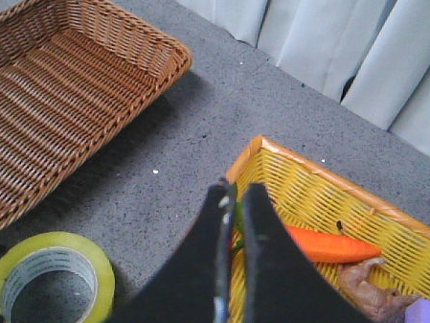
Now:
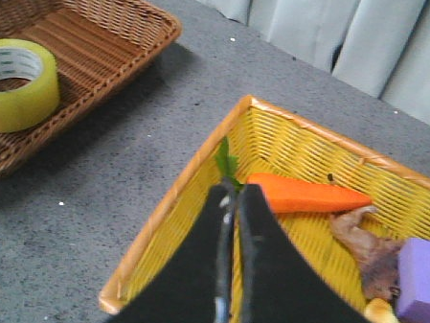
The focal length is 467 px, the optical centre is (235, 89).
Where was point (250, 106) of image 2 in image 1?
[260, 148]
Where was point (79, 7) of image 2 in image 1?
[86, 28]
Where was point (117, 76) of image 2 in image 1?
[127, 113]
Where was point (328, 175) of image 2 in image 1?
[338, 222]
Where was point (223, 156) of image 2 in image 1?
hidden
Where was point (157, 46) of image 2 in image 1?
[168, 79]
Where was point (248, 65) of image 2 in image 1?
[256, 93]
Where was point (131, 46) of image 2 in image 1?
[139, 72]
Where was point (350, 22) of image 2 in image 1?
[362, 56]
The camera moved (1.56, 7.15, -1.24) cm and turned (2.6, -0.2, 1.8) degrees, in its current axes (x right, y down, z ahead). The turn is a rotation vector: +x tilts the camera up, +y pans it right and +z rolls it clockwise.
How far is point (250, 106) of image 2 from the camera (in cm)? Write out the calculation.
In image 1: (260, 148)
Lens distortion: small
Without the rotation = (260, 148) rotated by (-2.6, 0.2, -1.8) degrees = (264, 169)
Shift in y = 169 - 106 = 63 px
Pixels from centre = 169 - 89 = 80 px
Depth = (focal length · move down - pixels from centre · move ahead) / shift = (467 · 7.15 - 80 · (-1.24)) / 63 = (3339.05 - (-99.2)) / 63 = 3438.25 / 63 = 54.6 cm
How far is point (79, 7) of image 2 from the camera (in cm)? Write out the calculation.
In image 1: (86, 28)
Lens distortion: small
Without the rotation = (86, 28) rotated by (-2.6, 0.2, -1.8) degrees = (87, 54)
Shift in y = 54 - 7 = 47 px
Pixels from centre = 54 - 89 = -35 px
Depth = (focal length · move down - pixels from centre · move ahead) / shift = (467 · 7.15 - (-35) · (-1.24)) / 47 = (3339.05 - 43.4) / 47 = 3295.65 / 47 = 70.1 cm
